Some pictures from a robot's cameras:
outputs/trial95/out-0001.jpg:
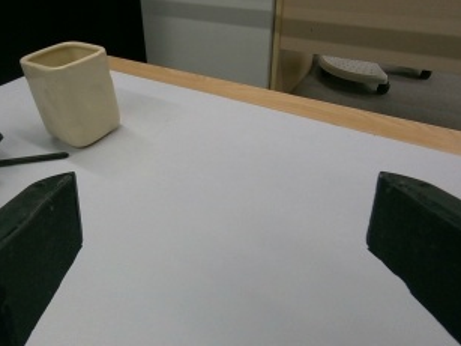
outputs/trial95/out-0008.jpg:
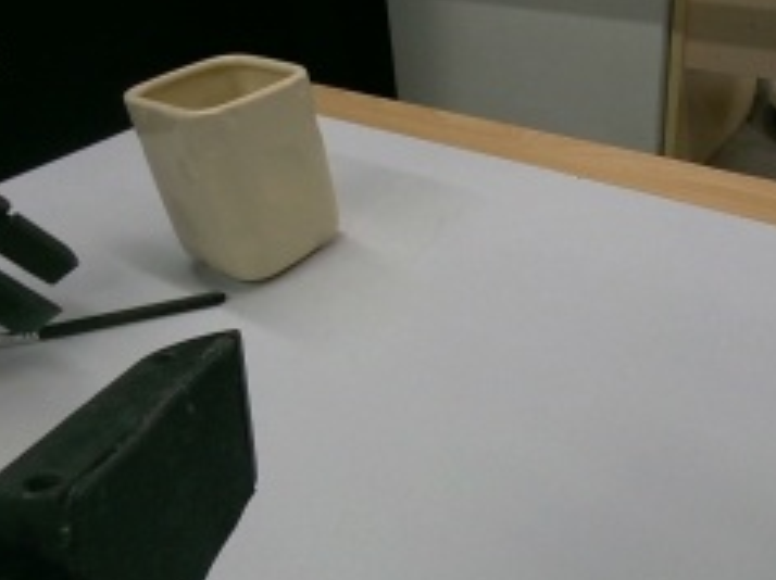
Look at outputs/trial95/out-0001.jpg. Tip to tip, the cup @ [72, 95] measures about 13.3 cm.
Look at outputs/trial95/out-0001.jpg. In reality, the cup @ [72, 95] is 9.5 cm wide.
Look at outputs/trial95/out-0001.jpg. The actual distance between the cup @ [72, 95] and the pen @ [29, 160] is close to 10.1 cm.
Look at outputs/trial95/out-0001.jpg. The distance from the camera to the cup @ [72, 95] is 36.8 cm.
